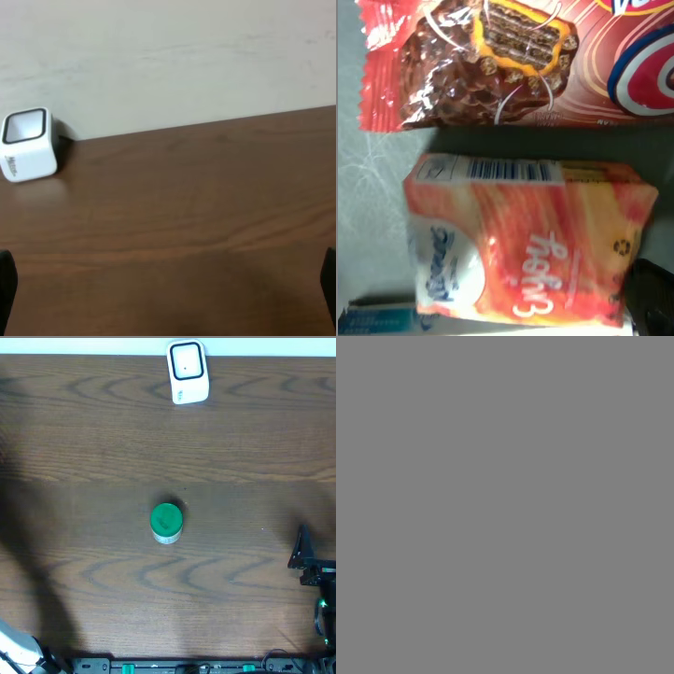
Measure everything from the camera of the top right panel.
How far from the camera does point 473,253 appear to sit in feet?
0.30

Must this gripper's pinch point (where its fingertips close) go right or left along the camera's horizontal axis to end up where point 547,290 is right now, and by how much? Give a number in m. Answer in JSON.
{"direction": "right", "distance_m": 0.023}

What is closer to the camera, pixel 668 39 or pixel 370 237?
pixel 668 39

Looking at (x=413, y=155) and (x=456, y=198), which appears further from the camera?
(x=413, y=155)

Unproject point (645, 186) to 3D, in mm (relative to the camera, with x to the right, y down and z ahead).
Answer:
(39, 5, 90)

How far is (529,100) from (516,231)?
0.04 metres

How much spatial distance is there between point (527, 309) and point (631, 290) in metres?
0.03

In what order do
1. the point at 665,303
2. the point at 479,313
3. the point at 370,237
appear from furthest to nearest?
the point at 370,237 > the point at 479,313 > the point at 665,303

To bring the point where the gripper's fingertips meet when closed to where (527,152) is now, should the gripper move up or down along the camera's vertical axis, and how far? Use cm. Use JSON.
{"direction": "up", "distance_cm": 3.9}

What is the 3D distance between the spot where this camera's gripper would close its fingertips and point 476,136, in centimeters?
4.7

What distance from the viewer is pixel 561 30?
0.08m

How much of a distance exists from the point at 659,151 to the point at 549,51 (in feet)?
0.18

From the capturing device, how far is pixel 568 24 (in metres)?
0.08

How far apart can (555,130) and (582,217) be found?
3.3 centimetres

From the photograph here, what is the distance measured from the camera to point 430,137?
0.11m

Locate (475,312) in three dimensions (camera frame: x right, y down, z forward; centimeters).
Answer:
(-1.0, 4.8, 9.9)

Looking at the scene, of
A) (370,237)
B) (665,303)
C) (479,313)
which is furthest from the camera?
(370,237)

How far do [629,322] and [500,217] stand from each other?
63 mm

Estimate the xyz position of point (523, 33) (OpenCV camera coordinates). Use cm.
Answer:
(0.5, -3.7, 8.4)

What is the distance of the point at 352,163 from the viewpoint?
0.374ft

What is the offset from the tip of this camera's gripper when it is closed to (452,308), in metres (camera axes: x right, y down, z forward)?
(-0.008, 0.013, 0.004)

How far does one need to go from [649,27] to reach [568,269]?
0.231 ft

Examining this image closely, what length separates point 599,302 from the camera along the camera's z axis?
9.7 centimetres

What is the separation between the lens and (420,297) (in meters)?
0.10

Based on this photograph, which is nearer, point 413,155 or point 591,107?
point 591,107

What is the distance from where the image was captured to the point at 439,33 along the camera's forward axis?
85 millimetres

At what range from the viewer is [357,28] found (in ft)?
0.32
